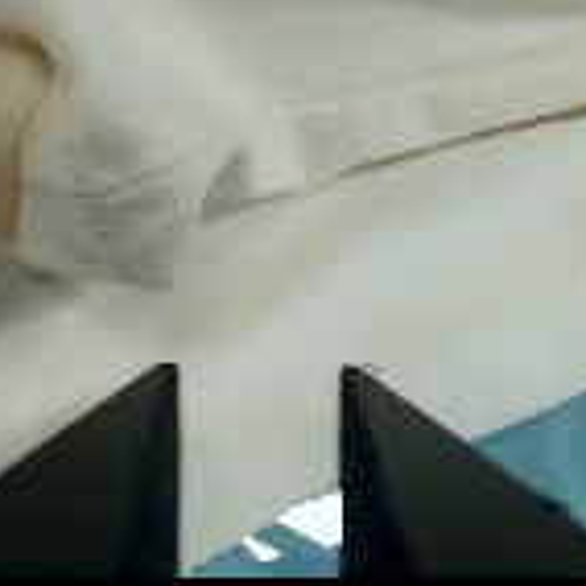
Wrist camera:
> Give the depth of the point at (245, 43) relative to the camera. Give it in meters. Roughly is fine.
0.20 m
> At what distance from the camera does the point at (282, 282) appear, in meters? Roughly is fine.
0.22 m
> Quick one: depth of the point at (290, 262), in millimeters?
221 mm
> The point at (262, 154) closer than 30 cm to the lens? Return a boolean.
true
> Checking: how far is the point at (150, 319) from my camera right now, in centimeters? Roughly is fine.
20 cm
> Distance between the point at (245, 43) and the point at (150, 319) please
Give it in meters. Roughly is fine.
0.06 m
